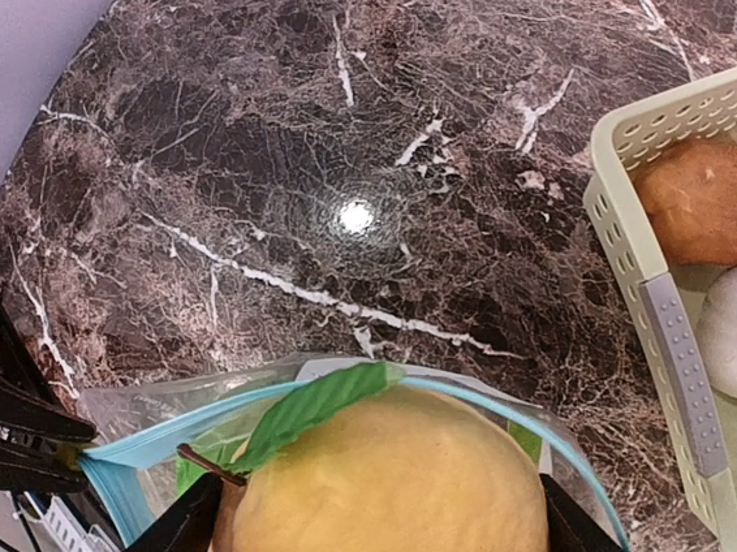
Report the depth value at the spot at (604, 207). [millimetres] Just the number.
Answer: 189
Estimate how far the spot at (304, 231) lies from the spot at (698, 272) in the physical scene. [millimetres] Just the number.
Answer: 233
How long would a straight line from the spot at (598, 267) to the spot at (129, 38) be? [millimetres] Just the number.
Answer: 453
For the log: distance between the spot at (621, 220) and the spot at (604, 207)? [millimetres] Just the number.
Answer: 51
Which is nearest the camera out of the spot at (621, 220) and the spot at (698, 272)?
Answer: spot at (621, 220)
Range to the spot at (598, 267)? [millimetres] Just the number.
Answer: 219
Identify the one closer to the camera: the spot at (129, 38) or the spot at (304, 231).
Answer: spot at (304, 231)
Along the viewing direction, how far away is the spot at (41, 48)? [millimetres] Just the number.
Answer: 361
